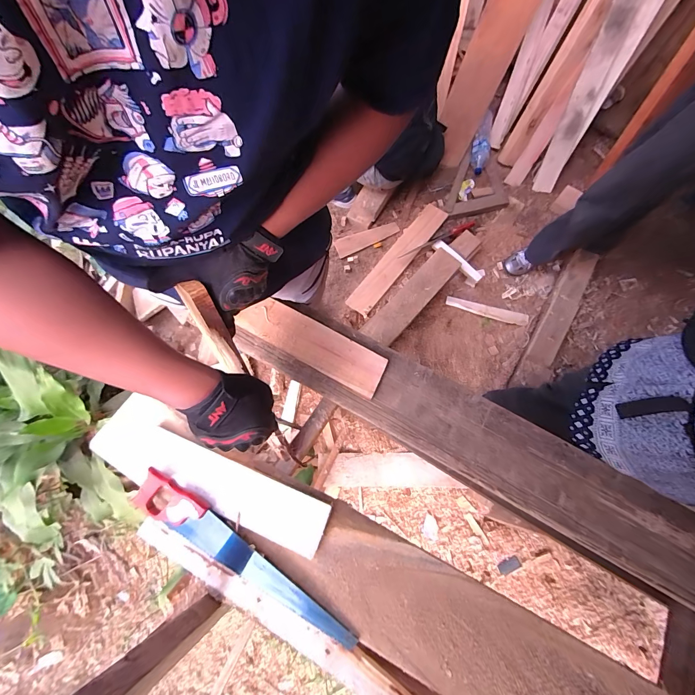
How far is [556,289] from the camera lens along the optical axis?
1.345 m

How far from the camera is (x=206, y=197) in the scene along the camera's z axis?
0.274 metres

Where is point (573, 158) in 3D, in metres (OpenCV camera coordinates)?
(1.104, -0.924, 1.596)

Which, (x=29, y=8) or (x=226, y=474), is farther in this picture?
(x=226, y=474)

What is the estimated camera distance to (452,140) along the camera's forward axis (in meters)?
1.478

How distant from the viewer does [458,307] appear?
4.600 feet

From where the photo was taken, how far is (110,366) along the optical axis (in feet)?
1.048

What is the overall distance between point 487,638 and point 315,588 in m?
0.295

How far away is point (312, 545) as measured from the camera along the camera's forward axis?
56.5 centimetres

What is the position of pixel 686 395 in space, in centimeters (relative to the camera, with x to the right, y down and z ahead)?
(48.5, 6.8, 46.8)

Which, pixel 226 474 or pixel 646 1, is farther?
pixel 646 1

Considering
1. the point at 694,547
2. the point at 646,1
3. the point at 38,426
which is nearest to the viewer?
the point at 694,547

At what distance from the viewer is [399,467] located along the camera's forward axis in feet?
4.129

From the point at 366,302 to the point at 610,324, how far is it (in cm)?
101.2

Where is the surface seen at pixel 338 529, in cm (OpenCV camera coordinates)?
(-1.6, 32.8, 59.1)

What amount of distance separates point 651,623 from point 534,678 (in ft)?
3.013

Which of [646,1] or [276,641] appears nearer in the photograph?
[646,1]

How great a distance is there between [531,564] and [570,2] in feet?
6.839

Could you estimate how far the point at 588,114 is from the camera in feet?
4.304

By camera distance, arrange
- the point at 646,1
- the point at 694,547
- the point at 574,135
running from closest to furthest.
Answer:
the point at 694,547
the point at 646,1
the point at 574,135

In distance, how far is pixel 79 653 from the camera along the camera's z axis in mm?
1653

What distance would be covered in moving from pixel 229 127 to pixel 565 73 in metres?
1.691

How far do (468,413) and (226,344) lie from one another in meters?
0.470
